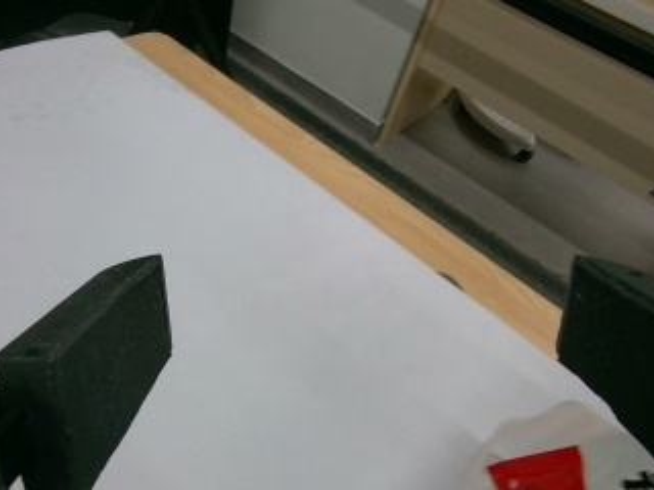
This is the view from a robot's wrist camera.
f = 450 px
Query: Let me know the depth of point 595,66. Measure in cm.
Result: 114.3 cm
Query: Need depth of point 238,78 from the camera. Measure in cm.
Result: 170.5 cm
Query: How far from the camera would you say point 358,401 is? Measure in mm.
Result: 334 mm
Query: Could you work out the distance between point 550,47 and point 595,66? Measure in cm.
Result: 12.3 cm
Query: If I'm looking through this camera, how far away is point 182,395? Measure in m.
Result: 0.306 m
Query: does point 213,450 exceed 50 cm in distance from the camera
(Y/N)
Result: N
